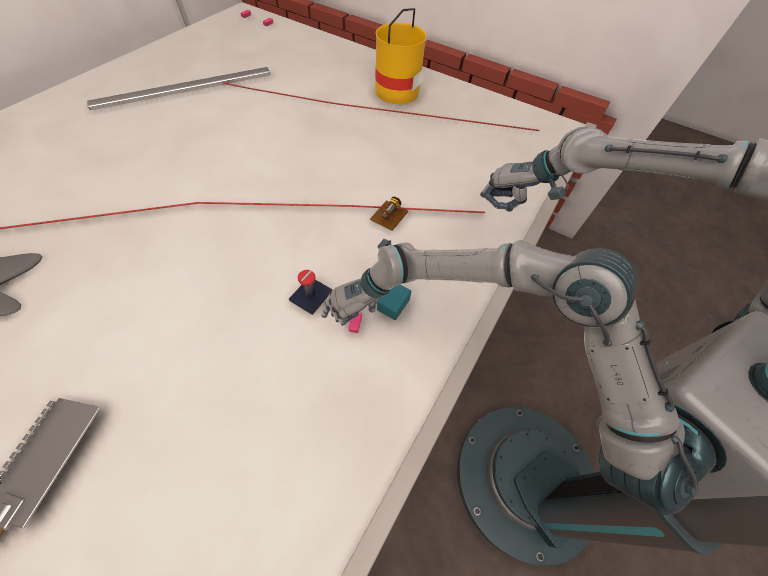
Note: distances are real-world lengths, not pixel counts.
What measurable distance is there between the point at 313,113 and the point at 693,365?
1.408 metres

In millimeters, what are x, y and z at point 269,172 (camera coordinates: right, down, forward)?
(-392, -395, 1224)

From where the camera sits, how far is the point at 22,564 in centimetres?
64.3

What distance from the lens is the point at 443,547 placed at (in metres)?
1.296

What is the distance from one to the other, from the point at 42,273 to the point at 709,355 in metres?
1.503

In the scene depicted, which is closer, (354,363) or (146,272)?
(354,363)

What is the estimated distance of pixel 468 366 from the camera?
0.872m

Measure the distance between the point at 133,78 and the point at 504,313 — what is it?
6.479ft

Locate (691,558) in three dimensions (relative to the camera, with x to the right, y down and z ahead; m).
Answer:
(1.127, 0.991, 1.310)

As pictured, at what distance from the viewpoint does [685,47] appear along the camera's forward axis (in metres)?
1.297

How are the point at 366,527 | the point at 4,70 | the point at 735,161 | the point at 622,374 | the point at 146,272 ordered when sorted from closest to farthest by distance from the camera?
the point at 622,374 < the point at 735,161 < the point at 366,527 < the point at 146,272 < the point at 4,70

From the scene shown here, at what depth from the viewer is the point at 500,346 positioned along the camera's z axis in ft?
5.681

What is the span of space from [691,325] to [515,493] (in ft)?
4.468

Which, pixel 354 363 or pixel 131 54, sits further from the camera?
pixel 131 54

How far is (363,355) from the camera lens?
2.900 ft

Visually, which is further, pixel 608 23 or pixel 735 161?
pixel 608 23

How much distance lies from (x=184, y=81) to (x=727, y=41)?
333.0cm

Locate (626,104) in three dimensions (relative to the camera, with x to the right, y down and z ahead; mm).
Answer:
(1026, -777, 1513)

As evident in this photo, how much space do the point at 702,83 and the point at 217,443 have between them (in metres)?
3.698

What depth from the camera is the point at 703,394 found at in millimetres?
519

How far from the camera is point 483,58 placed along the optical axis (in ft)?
5.520

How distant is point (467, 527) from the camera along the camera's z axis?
1.331m

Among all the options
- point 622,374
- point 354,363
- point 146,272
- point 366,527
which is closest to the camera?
point 622,374
